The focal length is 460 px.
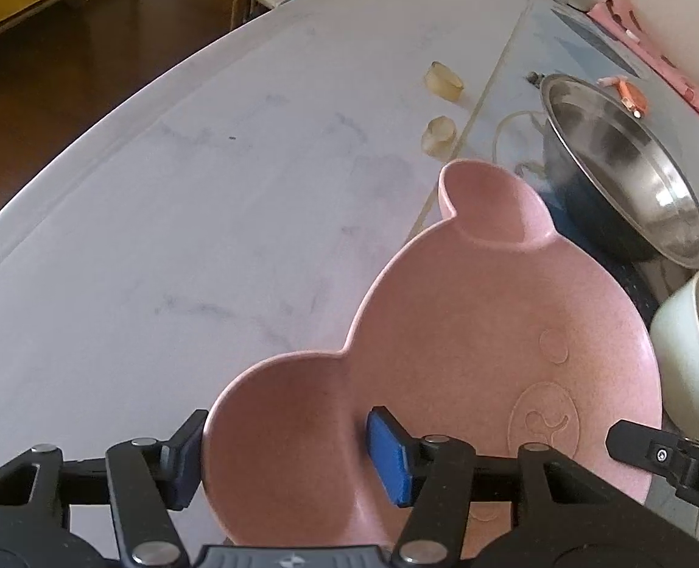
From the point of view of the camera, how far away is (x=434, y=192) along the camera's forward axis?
0.275m

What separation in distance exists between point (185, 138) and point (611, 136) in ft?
1.173

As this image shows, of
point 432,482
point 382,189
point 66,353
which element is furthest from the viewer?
point 382,189

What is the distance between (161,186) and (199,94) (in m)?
0.081

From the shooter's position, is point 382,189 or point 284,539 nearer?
point 284,539

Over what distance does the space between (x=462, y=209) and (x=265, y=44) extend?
0.208 metres

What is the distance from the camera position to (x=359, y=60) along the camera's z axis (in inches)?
13.00

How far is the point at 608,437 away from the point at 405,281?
0.401ft

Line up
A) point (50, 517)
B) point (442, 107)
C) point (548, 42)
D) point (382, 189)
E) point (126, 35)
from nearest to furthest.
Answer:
point (50, 517)
point (382, 189)
point (442, 107)
point (548, 42)
point (126, 35)

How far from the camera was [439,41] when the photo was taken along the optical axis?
392 mm

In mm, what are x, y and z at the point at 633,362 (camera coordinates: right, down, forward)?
(145, 37, 195)

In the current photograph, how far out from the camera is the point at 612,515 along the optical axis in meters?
0.065

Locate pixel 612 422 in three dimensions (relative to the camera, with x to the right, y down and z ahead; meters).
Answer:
(0.132, 0.064, 0.190)

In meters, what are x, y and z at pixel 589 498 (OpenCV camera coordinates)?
(0.050, 0.042, 0.076)

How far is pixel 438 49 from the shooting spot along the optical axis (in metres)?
0.381

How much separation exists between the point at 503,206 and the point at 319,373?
0.447 ft

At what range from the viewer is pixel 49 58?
4.086 feet

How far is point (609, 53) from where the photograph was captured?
61.6cm

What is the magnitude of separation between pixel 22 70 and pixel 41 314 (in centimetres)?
163.0

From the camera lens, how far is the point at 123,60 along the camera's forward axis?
134.0 centimetres

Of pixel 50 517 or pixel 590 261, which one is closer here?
pixel 50 517

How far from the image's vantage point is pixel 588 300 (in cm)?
21.1

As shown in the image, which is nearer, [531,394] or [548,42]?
[531,394]
